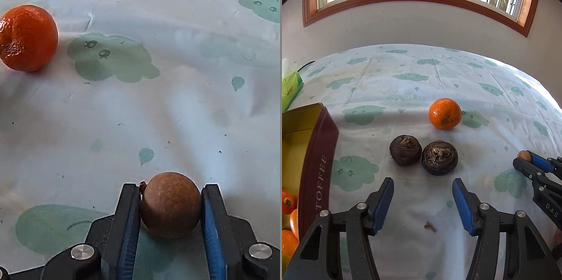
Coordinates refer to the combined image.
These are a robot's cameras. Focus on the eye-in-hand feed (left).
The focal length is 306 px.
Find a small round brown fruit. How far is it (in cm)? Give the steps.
Pixel: (170, 204)
Edge pixels: (171, 171), (171, 239)
Size in pixels = 239 - 171 = 68 px
True size ≈ 2.6 cm
Distance from the camera = focal length * true size / size in pixels = 306 * 2.6 / 68 = 11.7 cm
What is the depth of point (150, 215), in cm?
11.0
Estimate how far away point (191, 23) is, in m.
0.21
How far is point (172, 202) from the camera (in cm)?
10.8
